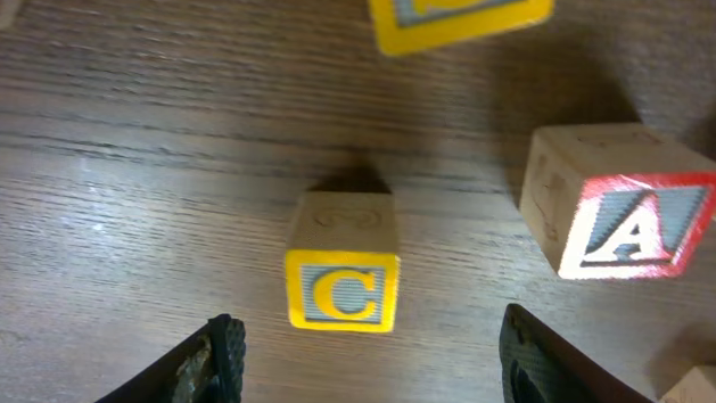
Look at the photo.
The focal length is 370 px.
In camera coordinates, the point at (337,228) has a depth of 10.1 centimetres.
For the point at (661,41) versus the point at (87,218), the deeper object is the point at (87,218).
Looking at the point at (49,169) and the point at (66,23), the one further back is the point at (49,169).
